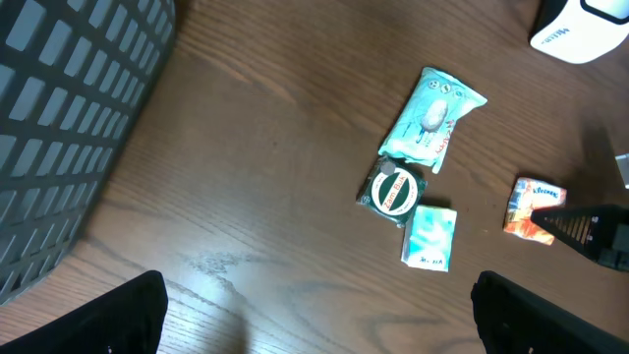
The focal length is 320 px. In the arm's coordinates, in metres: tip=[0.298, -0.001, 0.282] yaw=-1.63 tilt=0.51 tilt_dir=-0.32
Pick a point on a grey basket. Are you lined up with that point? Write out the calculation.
Grey basket: pixel (85, 48)
Where the gripper would land: (281, 214)
Gap right in the image ≈ -0.140 m
Gap up in the image ≈ 0.123 m
Image right, in the arm's axes = (cos(yaw), sin(yaw)) = (cos(-1.63), sin(-1.63)) = (-0.059, -0.998)
Image up, in the arm's axes = (-sin(yaw), cos(yaw)) = (0.998, -0.059)
Move = gap right × image right + gap up × image up = -0.140 × (-0.059, -0.998) + 0.123 × (0.998, -0.059) = (0.131, 0.132) m
Target = tip + move = (0.298, -0.001) + (0.131, 0.132) = (0.429, 0.131) m
Distance to move = √(0.131² + 0.132²) = 0.186 m
Lined up (within 0.02 m)? 0.186 ≥ 0.02, so no
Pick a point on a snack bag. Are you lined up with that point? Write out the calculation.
Snack bag: pixel (536, 195)
Where the gripper would land: (281, 214)
Gap right in the image ≈ 0.322 m
Gap up in the image ≈ 0.026 m
Image right, in the arm's axes = (cos(yaw), sin(yaw)) = (cos(-1.63), sin(-1.63)) = (-0.059, -0.998)
Image up, in the arm's axes = (-sin(yaw), cos(yaw)) = (0.998, -0.059)
Move = gap right × image right + gap up × image up = 0.322 × (-0.059, -0.998) + 0.026 × (0.998, -0.059) = (0.007, -0.323) m
Target = tip + move = (0.298, -0.001) + (0.007, -0.323) = (0.305, -0.324) m
Distance to move = √(0.007² + (-0.323)²) = 0.323 m
Lined up (within 0.02 m)? 0.323 ≥ 0.02, so no
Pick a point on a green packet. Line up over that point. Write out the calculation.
Green packet: pixel (391, 191)
Where the gripper would land: (281, 214)
Gap right in the image ≈ 0.127 m
Gap up in the image ≈ 0.030 m
Image right, in the arm's axes = (cos(yaw), sin(yaw)) = (cos(-1.63), sin(-1.63)) = (-0.059, -0.998)
Image up, in the arm's axes = (-sin(yaw), cos(yaw)) = (0.998, -0.059)
Move = gap right × image right + gap up × image up = 0.127 × (-0.059, -0.998) + 0.030 × (0.998, -0.059) = (0.022, -0.129) m
Target = tip + move = (0.298, -0.001) + (0.022, -0.129) = (0.320, -0.130) m
Distance to move = √(0.022² + (-0.129)²) = 0.131 m
Lined up before moving (within 0.02 m)? 0.131 ≥ 0.02, so no
